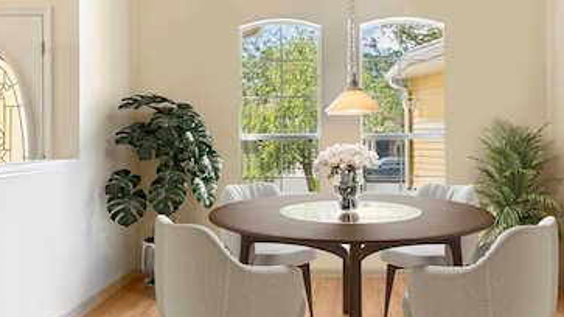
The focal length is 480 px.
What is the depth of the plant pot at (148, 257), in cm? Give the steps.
Edges: (148, 236), (148, 285)
Real size ≈ 38.7 cm
Size in pixels = 285 - 236 = 49 px
Depth = focal length · real size / size in pixels = 480 · 38.7 / 49 = 379.1 cm
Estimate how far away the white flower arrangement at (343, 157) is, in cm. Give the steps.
Edges: (314, 164), (377, 155)
Real size ≈ 34.4 cm
Size in pixels = √((377 - 314)² + (164 - 155)²) = 64 px
Depth = focal length · real size / size in pixels = 480 · 34.4 / 64 = 258.0 cm
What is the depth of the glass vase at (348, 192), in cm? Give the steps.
Edges: (346, 166), (350, 211)
Real size ≈ 24.6 cm
Size in pixels = √((350 - 346)² + (211 - 166)²) = 45 px
Depth = focal length · real size / size in pixels = 480 · 24.6 / 45 = 262.4 cm
